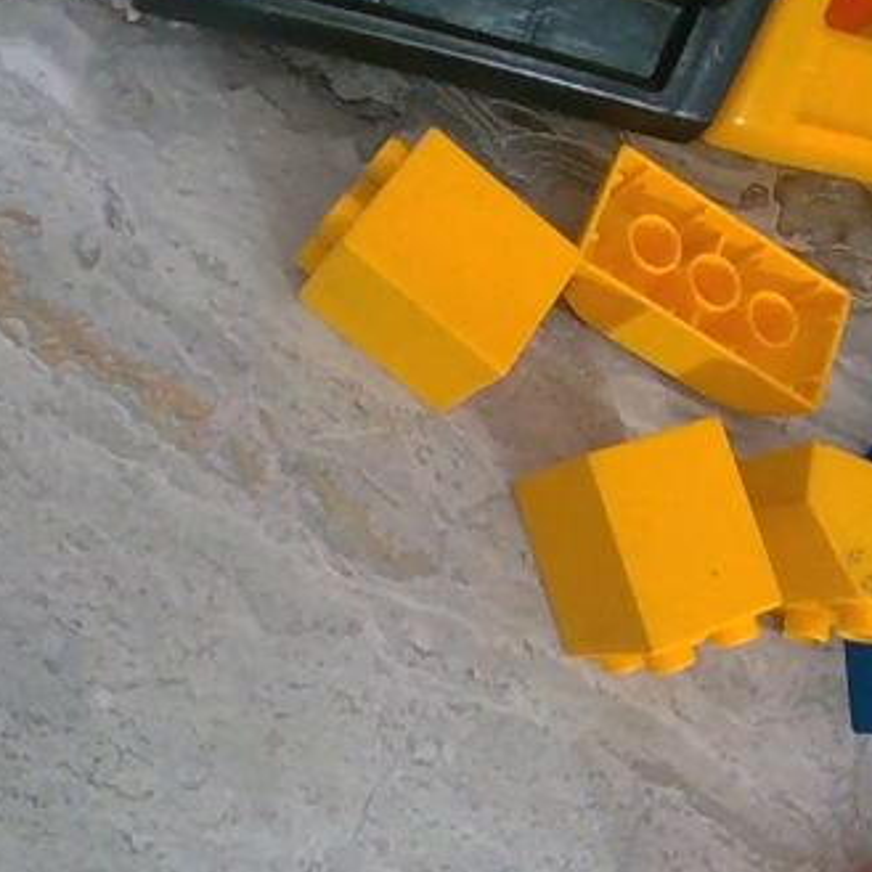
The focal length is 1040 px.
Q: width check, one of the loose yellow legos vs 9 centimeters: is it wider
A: no
